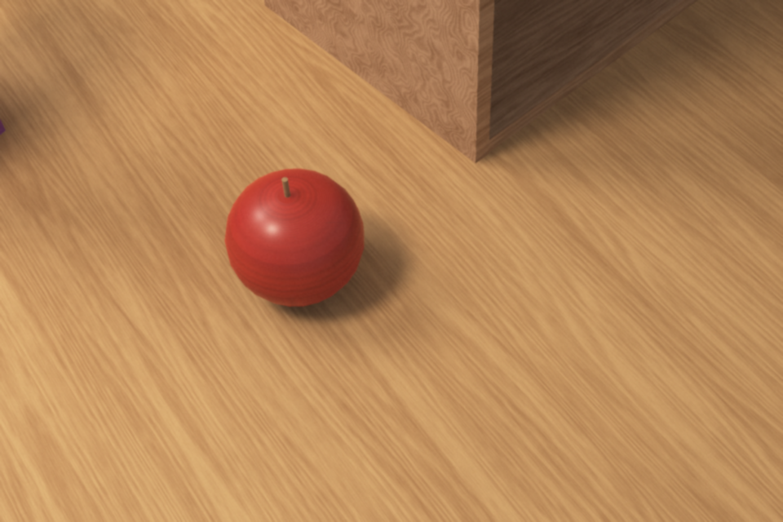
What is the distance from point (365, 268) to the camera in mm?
517

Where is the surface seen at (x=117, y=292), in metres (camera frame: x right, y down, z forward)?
(-0.126, 0.014, 0.515)

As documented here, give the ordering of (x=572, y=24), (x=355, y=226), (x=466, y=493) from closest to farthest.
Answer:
(x=466, y=493), (x=355, y=226), (x=572, y=24)

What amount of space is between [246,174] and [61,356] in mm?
128

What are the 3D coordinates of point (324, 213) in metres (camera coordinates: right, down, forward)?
(-0.028, -0.020, 0.470)

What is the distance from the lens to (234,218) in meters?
0.478

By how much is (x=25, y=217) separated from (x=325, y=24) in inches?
7.18

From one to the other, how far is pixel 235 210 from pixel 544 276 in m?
0.143

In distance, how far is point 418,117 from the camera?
1.874 feet

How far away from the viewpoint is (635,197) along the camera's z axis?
0.536 m

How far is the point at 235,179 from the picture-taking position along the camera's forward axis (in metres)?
0.555

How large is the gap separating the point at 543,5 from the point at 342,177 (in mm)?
156

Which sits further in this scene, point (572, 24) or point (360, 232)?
point (572, 24)

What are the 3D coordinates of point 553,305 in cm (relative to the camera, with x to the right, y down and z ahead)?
(7.2, 2.0, 50.0)

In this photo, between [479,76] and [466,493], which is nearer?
[466,493]

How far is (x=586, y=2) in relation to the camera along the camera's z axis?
2.002ft

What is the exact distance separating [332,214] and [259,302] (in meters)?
0.064

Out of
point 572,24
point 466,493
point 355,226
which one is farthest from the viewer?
point 572,24

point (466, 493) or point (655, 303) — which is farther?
point (655, 303)

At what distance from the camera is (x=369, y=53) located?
0.573m

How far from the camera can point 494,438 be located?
461 millimetres

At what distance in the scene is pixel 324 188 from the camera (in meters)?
0.478

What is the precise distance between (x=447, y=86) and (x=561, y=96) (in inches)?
2.94
